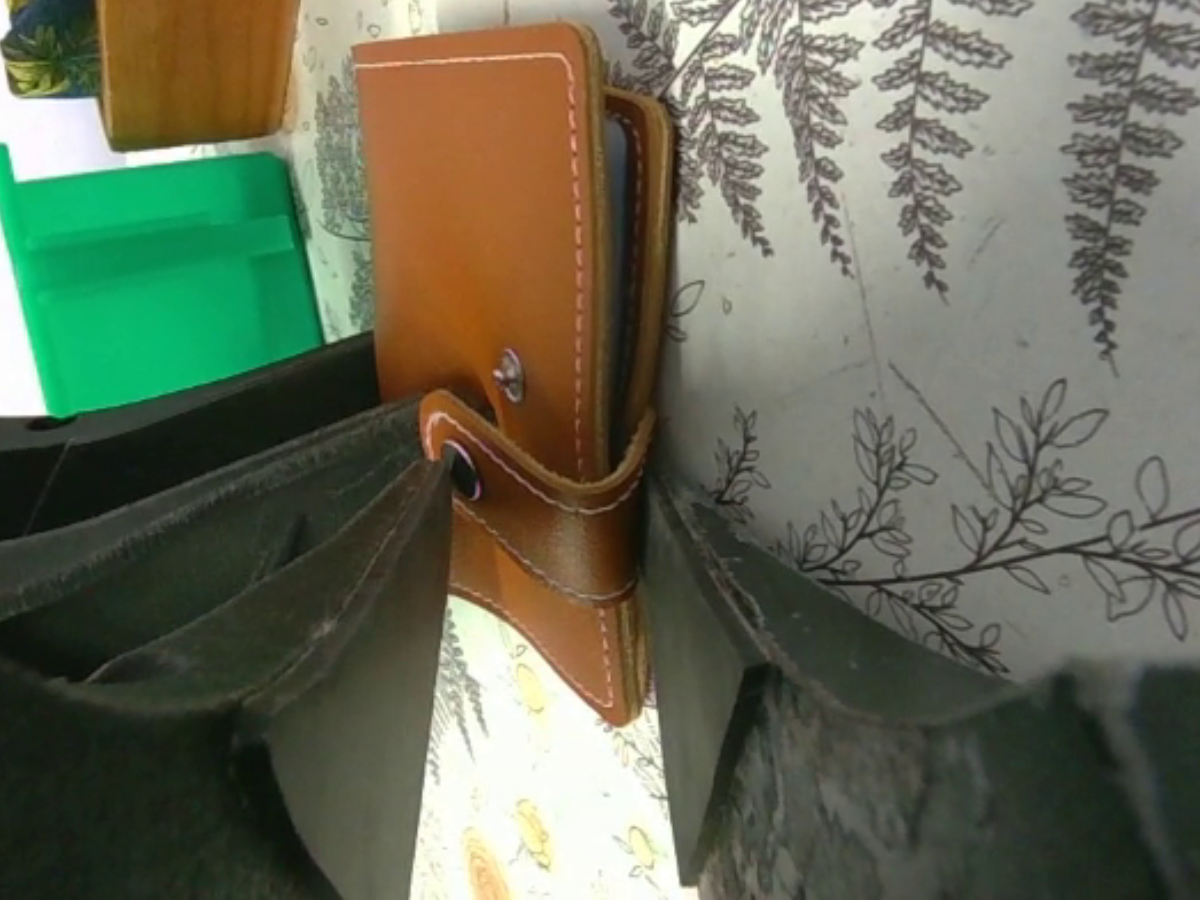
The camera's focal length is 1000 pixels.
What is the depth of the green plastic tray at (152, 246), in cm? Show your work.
True span: about 7.6 cm
Edges: (16, 284), (294, 221)
Span in the image = sqrt((294 - 16)^2 + (284 - 221)^2) = 285 px
Distance from the camera = focal length * true span / span in the image = 1000 * 7.6 / 285 = 26.7 cm
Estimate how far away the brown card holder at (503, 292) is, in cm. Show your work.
True span: about 10.0 cm
Edges: (508, 29), (555, 670)
Span in the image = sqrt((555 - 508)^2 + (670 - 29)^2) = 643 px
Distance from the camera = focal length * true span / span in the image = 1000 * 10.0 / 643 = 15.6 cm
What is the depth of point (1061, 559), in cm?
9.3
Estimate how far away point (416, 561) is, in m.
0.112
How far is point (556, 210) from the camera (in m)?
0.133
